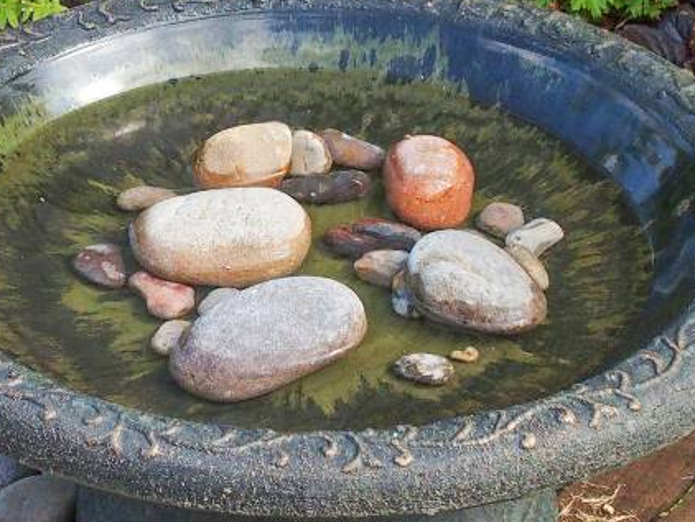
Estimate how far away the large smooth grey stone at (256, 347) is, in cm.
194.1
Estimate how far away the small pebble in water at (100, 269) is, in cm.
211.1
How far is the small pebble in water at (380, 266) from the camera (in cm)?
210.0
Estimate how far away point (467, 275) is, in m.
2.014
